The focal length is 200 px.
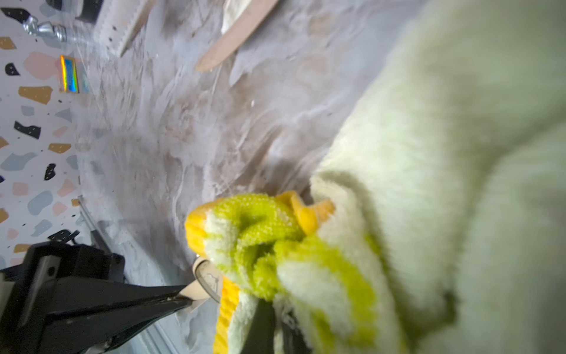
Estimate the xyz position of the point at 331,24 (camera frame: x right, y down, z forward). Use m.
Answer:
(0.019, -0.050, 0.070)

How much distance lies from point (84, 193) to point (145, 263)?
42.2 cm

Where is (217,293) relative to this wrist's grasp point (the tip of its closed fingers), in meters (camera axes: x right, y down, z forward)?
(-0.039, 0.018, 0.028)

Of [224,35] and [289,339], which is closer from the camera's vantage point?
[289,339]

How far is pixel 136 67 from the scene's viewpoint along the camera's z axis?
0.186 meters

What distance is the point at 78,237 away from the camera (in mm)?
586

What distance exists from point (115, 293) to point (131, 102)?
6.56 inches

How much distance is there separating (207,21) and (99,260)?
204 millimetres

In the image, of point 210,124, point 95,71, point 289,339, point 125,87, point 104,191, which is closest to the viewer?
point 289,339

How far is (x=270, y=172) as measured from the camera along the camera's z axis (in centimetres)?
9.6

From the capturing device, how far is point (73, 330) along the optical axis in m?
0.123

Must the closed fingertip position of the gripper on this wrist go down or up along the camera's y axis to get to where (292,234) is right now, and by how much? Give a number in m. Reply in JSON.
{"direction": "up", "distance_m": 0.031}

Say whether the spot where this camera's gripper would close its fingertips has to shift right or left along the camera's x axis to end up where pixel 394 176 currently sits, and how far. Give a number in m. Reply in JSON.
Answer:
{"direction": "right", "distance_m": 0.033}

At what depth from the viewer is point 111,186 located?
1.000 ft

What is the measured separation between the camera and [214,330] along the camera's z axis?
0.495 ft

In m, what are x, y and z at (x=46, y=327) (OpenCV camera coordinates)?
(-0.140, 0.086, 0.120)

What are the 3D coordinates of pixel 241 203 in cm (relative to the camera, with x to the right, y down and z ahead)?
(-1.5, 1.0, 7.9)

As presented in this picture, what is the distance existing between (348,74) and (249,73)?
0.050 meters

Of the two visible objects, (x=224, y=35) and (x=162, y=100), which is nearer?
(x=224, y=35)

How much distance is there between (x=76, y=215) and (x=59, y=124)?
24.0cm

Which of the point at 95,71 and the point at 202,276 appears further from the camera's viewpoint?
the point at 95,71

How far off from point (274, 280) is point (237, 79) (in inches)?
3.55

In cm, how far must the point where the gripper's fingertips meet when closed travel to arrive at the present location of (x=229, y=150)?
7.3

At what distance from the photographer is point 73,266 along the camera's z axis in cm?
15.6

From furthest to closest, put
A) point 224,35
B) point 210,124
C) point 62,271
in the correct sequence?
point 62,271
point 210,124
point 224,35

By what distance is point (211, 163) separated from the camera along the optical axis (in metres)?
0.127

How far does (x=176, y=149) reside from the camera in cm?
15.6
